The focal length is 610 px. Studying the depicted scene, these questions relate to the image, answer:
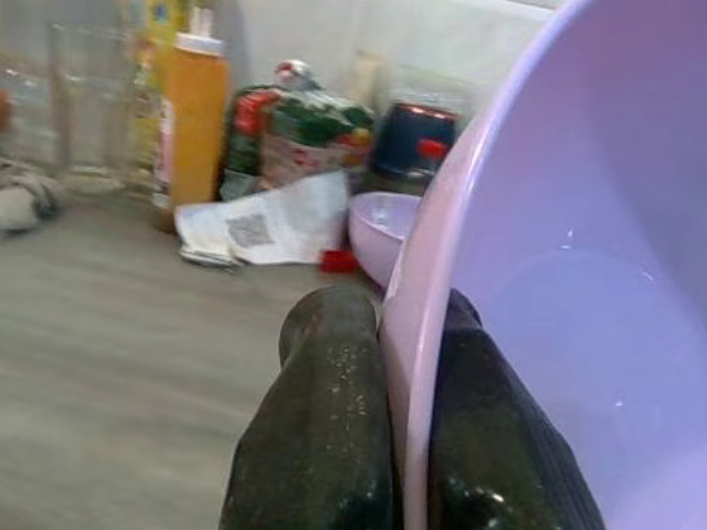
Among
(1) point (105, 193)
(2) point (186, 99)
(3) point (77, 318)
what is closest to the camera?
(3) point (77, 318)

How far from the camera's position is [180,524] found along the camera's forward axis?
24.2 centimetres

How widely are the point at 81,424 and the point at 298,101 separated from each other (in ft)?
1.142

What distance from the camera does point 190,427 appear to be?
0.298 metres

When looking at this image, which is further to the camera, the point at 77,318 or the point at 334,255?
the point at 334,255

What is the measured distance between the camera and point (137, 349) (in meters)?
0.350

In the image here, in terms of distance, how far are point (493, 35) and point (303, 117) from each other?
22.7 centimetres

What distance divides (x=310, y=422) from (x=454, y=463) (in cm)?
1.5

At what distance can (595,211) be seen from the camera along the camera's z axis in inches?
5.14

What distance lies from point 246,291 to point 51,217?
19.0 centimetres

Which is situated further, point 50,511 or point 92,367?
point 92,367

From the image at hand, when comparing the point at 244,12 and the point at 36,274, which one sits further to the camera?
the point at 244,12

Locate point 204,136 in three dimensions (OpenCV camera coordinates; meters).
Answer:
(-0.125, -0.107, 0.502)

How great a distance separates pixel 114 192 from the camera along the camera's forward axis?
585 millimetres

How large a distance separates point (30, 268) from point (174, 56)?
0.667ft

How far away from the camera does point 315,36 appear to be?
2.171ft

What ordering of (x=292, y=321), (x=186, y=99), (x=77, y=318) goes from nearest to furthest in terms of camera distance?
1. (x=292, y=321)
2. (x=77, y=318)
3. (x=186, y=99)

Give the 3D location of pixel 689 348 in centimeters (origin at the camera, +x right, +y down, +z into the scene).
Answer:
(7.8, 1.9, 14.5)

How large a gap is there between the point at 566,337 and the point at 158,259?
397 mm

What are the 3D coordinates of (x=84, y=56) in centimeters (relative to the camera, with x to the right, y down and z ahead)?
(-25.4, -19.8, 56.1)

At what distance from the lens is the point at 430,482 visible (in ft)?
0.201

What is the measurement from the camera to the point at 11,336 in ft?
1.096

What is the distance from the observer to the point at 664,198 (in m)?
0.133
